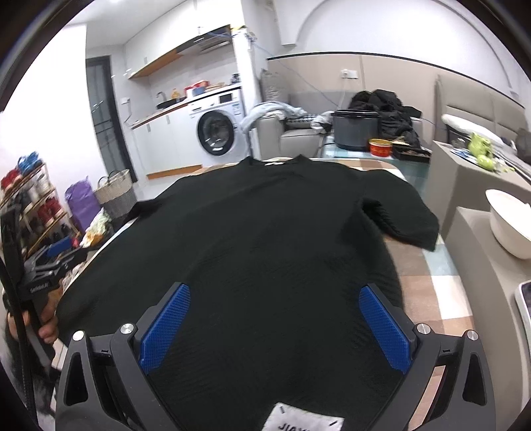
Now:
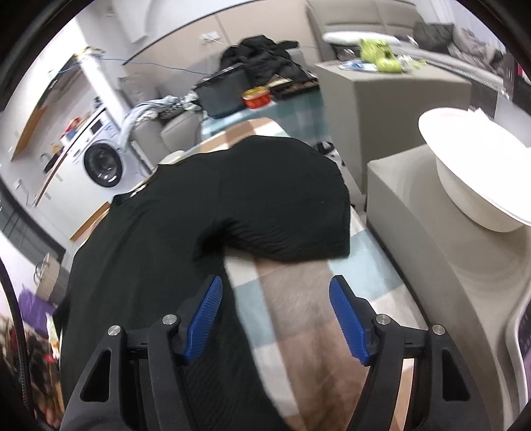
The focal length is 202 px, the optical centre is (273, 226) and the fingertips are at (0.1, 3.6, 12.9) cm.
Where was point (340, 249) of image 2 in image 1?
[429, 246]
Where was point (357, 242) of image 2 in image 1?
[439, 247]
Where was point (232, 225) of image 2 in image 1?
[377, 206]
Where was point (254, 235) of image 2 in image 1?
[388, 217]
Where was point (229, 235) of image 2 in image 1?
[373, 211]
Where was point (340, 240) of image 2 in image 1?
[430, 242]
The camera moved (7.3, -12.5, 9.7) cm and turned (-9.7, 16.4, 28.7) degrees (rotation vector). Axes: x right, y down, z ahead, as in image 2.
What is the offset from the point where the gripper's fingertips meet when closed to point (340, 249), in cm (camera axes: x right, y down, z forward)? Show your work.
Same point in image 1: (429, 246)
Lens distortion: too large to triangulate
Estimated depth ≈ 16.4 cm
Right of the camera ≈ 5.6 cm
Down from the camera ≈ 2.0 cm
From the fingertips = (right, down, depth) − fingertips = (5.6, 2.0, 16.4) − (0.1, 3.6, 12.9) = (5.5, -1.6, 3.5) cm
Between the fingers? no
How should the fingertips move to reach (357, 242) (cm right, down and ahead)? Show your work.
Same point in image 1: (439, 247)
Lens distortion: too large to triangulate
Estimated depth ≈ 16.9 cm
Right of the camera ≈ 7.4 cm
Down from the camera ≈ 1.5 cm
From the fingertips = (right, down, depth) − fingertips = (7.4, 1.5, 16.9) − (0.1, 3.6, 12.9) = (7.3, -2.1, 4.0) cm
Between the fingers? no
